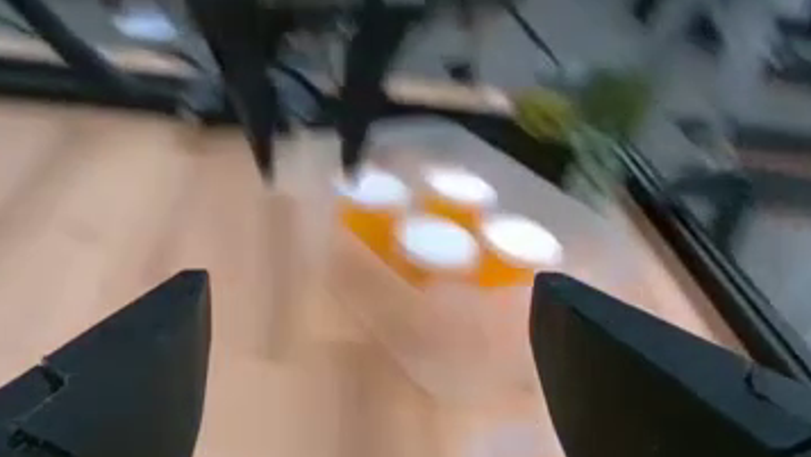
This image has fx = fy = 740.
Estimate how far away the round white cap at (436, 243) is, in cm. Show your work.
Real size ≈ 4.6 cm
Endpoints: (398, 243), (475, 243)
Size in the image = 475 - 398 = 77 px
Distance from the camera = focal length · real size / size in the image = 740 · 4.6 / 77 = 44.2 cm
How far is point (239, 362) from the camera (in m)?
0.42
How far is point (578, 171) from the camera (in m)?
0.61
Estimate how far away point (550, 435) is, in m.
0.40
